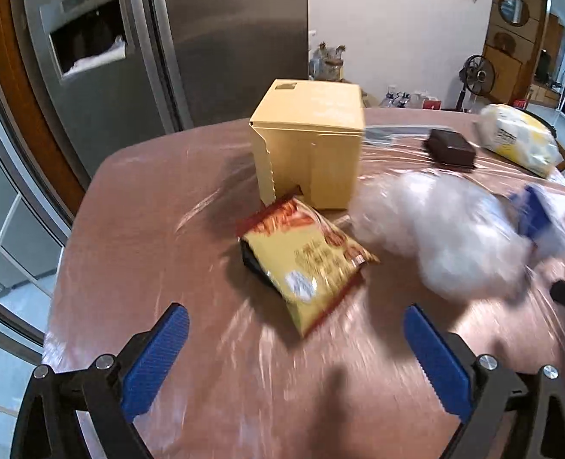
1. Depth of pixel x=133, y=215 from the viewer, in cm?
22
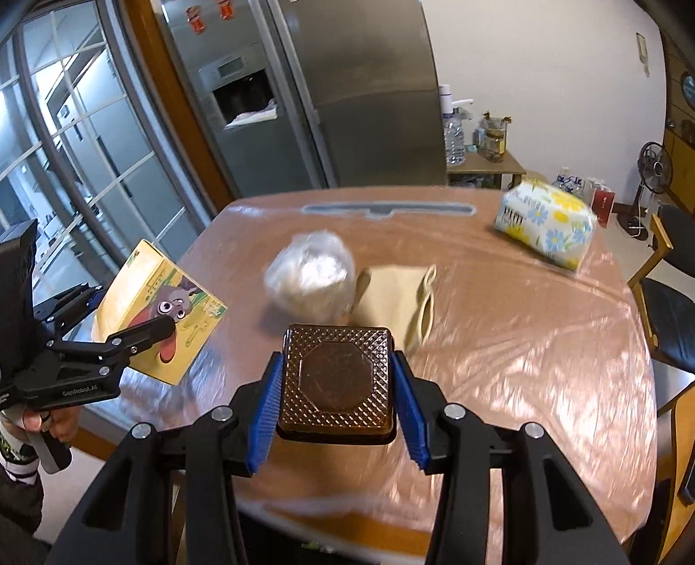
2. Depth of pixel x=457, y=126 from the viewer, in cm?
118
